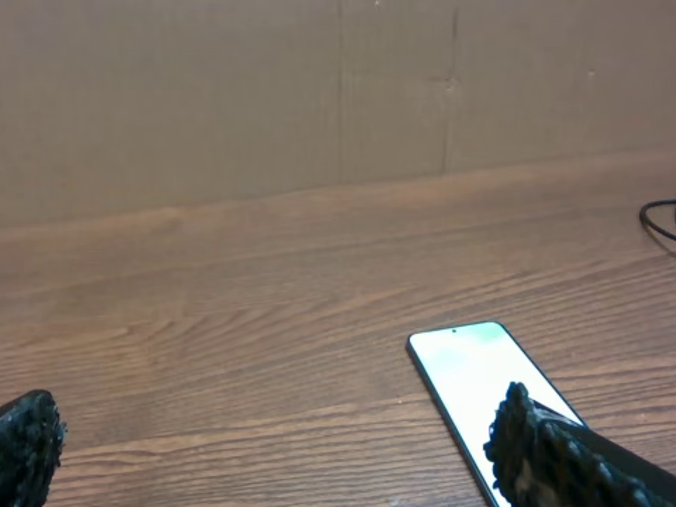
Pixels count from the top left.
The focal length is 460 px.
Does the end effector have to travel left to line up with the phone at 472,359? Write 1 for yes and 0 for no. 0
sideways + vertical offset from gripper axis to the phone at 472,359 right 132 millimeters / down 135 millimeters
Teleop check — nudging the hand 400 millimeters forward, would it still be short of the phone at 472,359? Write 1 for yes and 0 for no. 0
